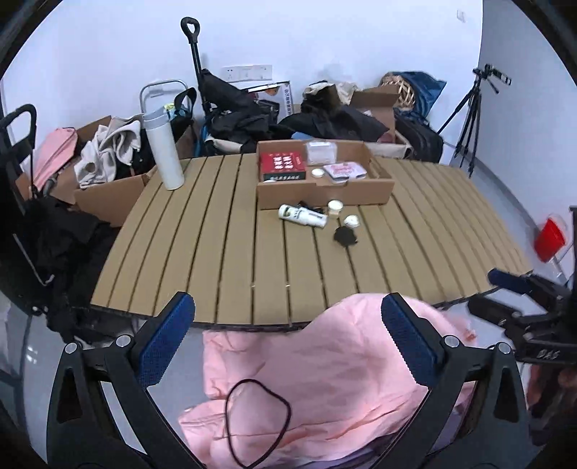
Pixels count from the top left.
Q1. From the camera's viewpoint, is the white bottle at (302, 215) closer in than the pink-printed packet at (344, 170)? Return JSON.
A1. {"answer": true}

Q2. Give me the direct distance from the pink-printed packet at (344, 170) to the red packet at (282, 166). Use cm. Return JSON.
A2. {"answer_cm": 16.3}

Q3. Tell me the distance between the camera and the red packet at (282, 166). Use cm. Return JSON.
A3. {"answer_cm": 53.7}

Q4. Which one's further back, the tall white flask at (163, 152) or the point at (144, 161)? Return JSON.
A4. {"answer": "point at (144, 161)"}

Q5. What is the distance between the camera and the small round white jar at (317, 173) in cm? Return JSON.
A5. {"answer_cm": 56.0}

